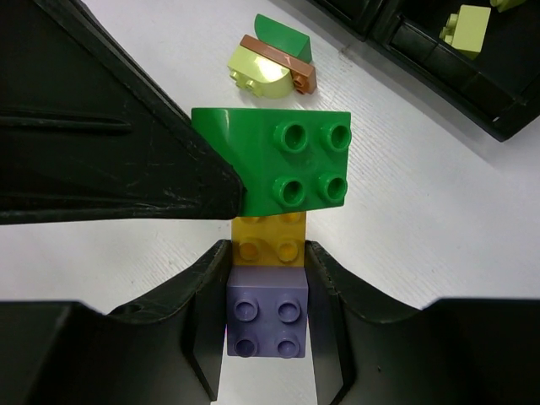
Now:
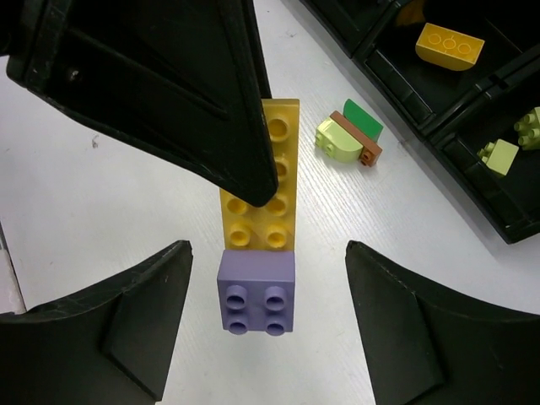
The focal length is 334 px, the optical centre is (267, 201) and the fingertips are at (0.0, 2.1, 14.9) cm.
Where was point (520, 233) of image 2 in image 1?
[513, 123]
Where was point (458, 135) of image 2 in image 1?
[404, 16]
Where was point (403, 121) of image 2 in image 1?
[334, 21]
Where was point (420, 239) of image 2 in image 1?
[392, 165]
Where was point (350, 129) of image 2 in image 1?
[270, 53]
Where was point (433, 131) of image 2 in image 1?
[372, 21]
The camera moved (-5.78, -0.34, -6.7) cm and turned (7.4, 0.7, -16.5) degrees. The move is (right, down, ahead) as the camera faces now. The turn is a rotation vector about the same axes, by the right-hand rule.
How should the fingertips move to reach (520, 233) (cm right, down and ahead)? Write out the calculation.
In image 1: (513, 123)
Lens distortion: small
With the camera's turn undone = (513, 123) rotated by (-7.4, -0.7, 16.5) degrees = (511, 238)
Disparity in x = 511 - 520 = -9 px, too small to triangulate
Estimated depth ~ 28.1 cm
Right of the camera ~ 21.7 cm
Down from the camera ~ 2.7 cm
From the fingertips = (right, down, depth) - fingertips = (21.7, 2.7, 28.1) - (0.0, 2.1, 14.9) = (21.7, 0.6, 13.2) cm
Is that point where the fingertips would close? no
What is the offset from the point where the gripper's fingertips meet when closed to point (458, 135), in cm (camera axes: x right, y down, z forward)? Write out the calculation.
In image 1: (404, 16)
Lens distortion: small
With the camera's turn undone = (404, 16) rotated by (-7.4, -0.7, 16.5) degrees = (431, 111)
Disparity in x = 431 - 458 = -27 px
Pixels from centre = 431 - 267 = 164 px
Depth = (focal length * move right - pixels from centre * move ahead) / disparity = (334 * (-5.78) - 164 * (-6.7)) / (-27) = (-1930.52 - (-1098.8)) / (-27) = -831.72 / (-27) = 30.8 cm
Right of the camera ~ 17.9 cm
Down from the camera ~ -6.1 cm
From the fingertips = (right, down, depth) - fingertips = (17.9, -6.1, 30.8) - (0.0, 2.1, 14.9) = (17.9, -8.2, 15.9) cm
Is that point where the fingertips would close? no
